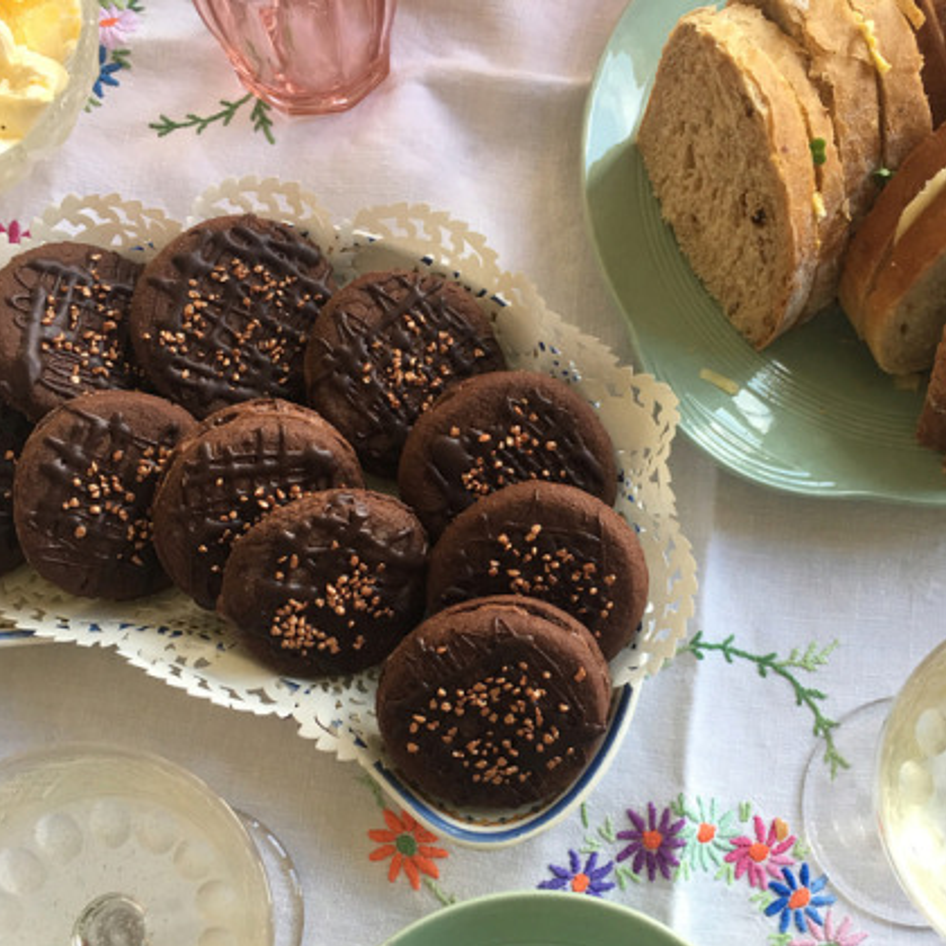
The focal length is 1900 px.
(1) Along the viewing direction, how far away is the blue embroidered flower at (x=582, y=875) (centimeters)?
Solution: Roughly 57.2 cm from the viewpoint.
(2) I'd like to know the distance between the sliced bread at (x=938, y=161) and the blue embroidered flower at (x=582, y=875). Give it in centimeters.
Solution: Estimated: 24.0 cm.
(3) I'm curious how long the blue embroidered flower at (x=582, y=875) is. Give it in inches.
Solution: Looks like 0.9 in.
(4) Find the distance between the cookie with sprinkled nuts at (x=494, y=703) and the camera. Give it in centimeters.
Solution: Looks like 53.7 cm.
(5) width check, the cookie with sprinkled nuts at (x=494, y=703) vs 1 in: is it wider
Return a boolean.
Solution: true
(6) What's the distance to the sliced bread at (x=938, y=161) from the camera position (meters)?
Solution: 0.569 m, roughly.
